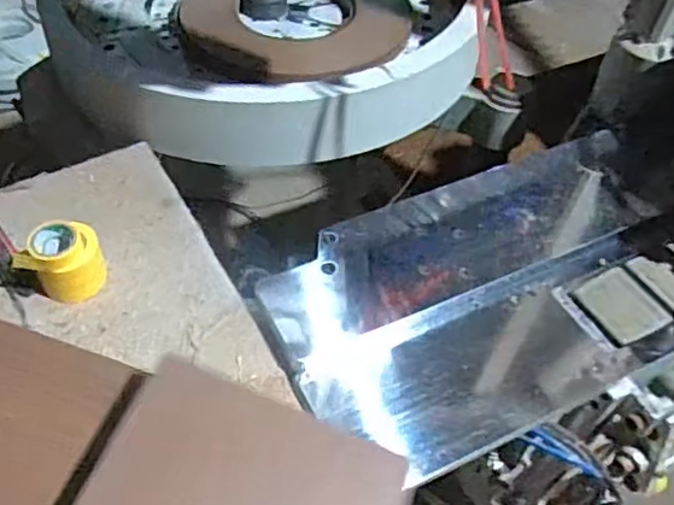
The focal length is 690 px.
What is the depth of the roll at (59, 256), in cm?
70.5
